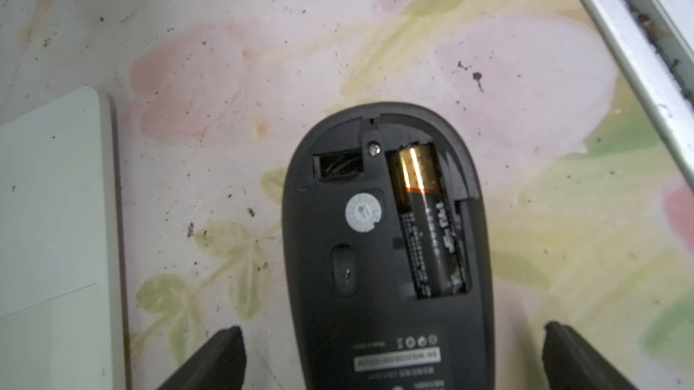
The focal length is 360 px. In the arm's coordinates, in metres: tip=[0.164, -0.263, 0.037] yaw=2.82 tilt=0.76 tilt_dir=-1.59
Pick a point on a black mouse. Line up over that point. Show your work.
Black mouse: at (381, 277)
Spot straight below the gripper: (394, 347)
Error right in the picture ≈ -0.003 m
Error up in the picture ≈ 0.017 m
Picture right, in the arm's axes = (cos(yaw), sin(yaw)) = (cos(2.82), sin(2.82)) = (-0.949, 0.316)
Picture up, in the arm's axes = (-sin(yaw), cos(yaw)) = (-0.316, -0.949)
Move = error right × picture right + error up × picture up = -0.003 × (-0.949, 0.316) + 0.017 × (-0.316, -0.949) = (-0.003, -0.017) m
Goal = tip + move = (0.164, -0.263) + (-0.003, -0.017) = (0.161, -0.280) m
Distance to move = √((-0.003)² + (-0.017)²) = 0.017 m
Lined up already (within 0.02 m)? 0.017 < 0.02, so yes
